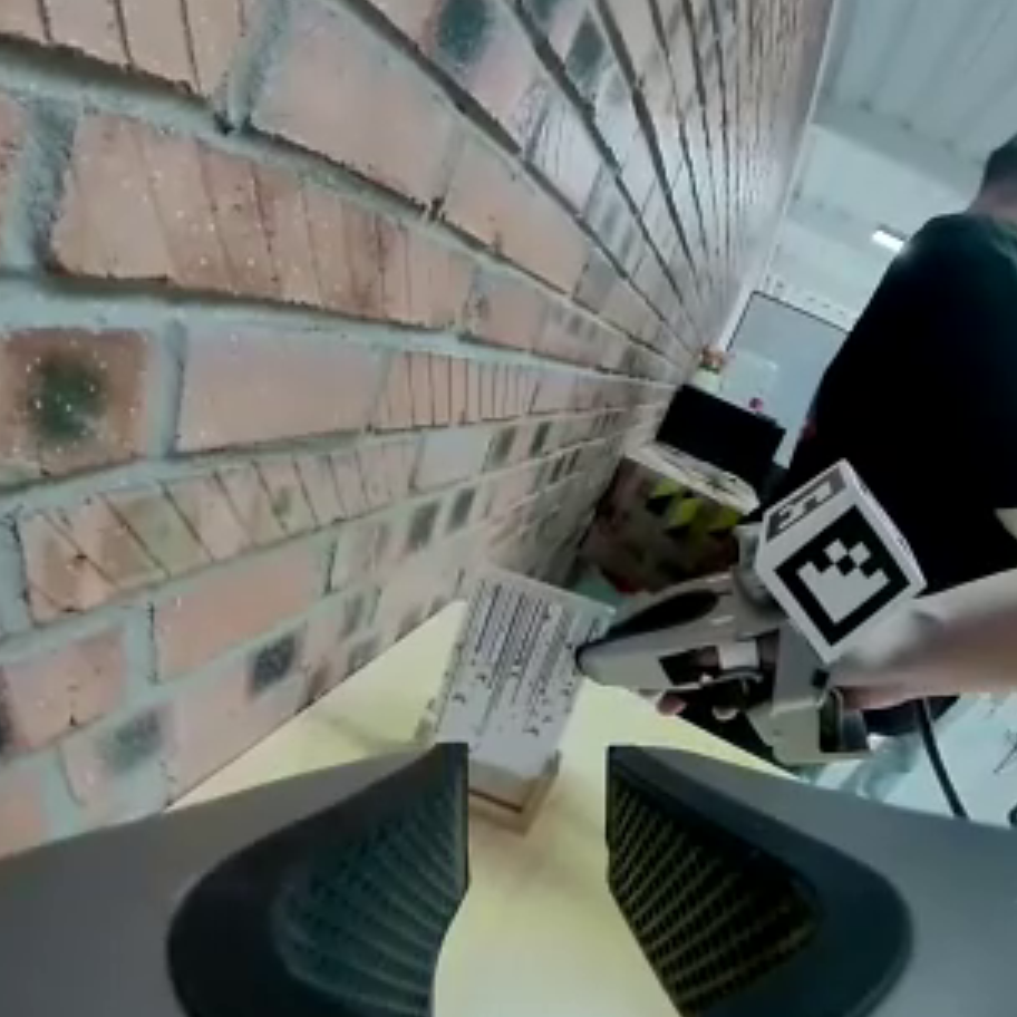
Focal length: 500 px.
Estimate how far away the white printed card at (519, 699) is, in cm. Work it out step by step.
True span ≈ 8.7 cm
Edge pixels: (445, 674), (569, 716)
Span in the image = sqrt((569 - 445)^2 + (716 - 674)^2) = 131 px
Distance = focal length * true span / span in the image = 500 * 8.7 / 131 = 33.2 cm
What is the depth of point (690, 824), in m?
0.073
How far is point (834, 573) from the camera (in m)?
0.219
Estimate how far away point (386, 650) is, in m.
0.461
